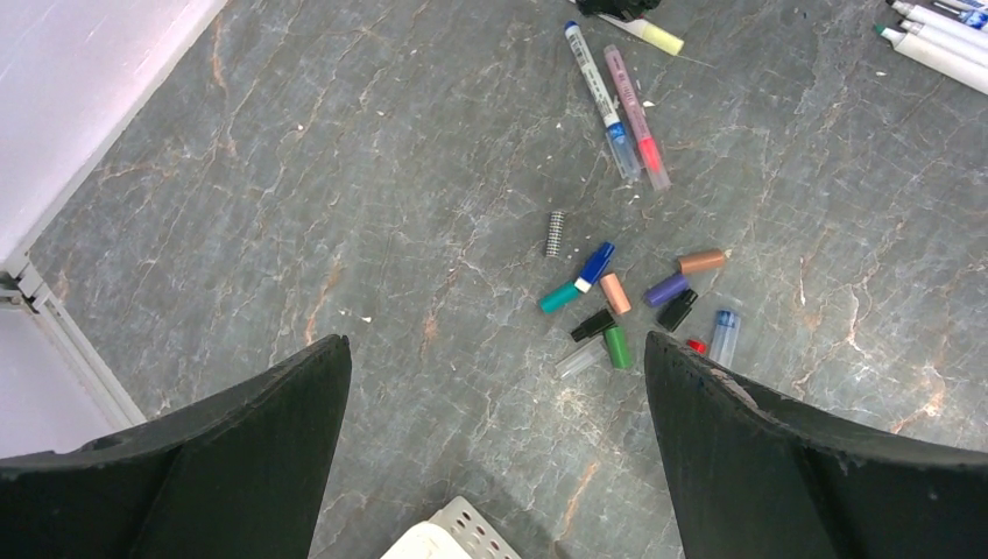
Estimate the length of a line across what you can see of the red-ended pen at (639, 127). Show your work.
Actual size ≈ 11.6 cm
Edge pixels: (610, 47), (662, 189)
Apparent size = √((662 - 610)² + (189 - 47)²) = 151 px
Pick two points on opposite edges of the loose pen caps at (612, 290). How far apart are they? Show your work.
Actual size ≈ 3.1 cm
Edge pixels: (605, 275), (624, 312)
Apparent size = √((624 - 605)² + (312 - 275)²) = 42 px
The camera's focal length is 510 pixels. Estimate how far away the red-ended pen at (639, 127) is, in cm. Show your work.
Distance = focal length · actual size / apparent size = 510 · 11.6 / 151 = 39.2 cm
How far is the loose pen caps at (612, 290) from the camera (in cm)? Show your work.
Distance = focal length · actual size / apparent size = 510 · 3.1 / 42 = 37.6 cm
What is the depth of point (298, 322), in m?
0.44
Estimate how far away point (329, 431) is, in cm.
13.0
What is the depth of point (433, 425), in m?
0.41
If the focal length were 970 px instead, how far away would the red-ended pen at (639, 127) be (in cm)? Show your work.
Distance = focal length · actual size / apparent size = 970 · 11.6 / 151 = 74.5 cm
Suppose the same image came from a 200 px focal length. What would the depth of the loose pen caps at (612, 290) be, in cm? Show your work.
Distance = focal length · actual size / apparent size = 200 · 3.1 / 42 = 14.8 cm
